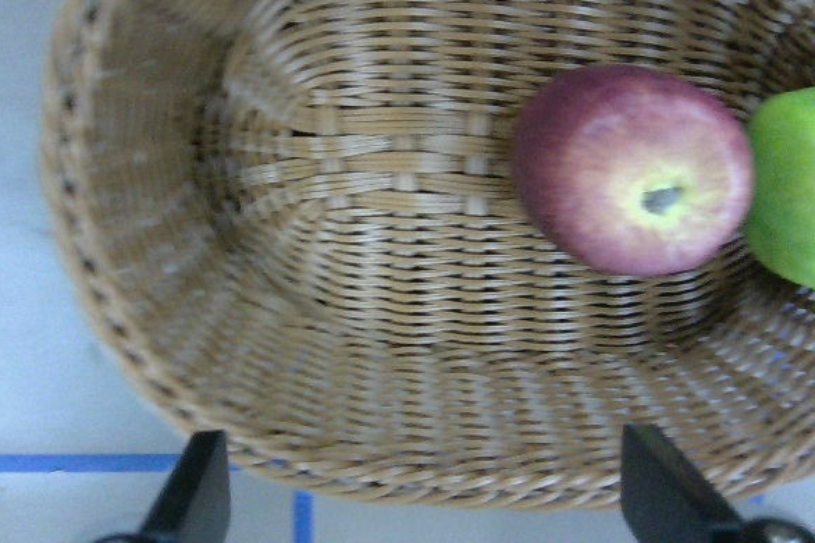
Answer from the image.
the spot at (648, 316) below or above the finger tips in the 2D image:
above
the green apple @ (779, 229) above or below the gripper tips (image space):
above
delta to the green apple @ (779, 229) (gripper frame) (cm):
13.4 right, 4.4 up and 7.7 forward
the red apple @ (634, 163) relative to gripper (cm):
7.0 right, 6.8 up and 5.1 forward
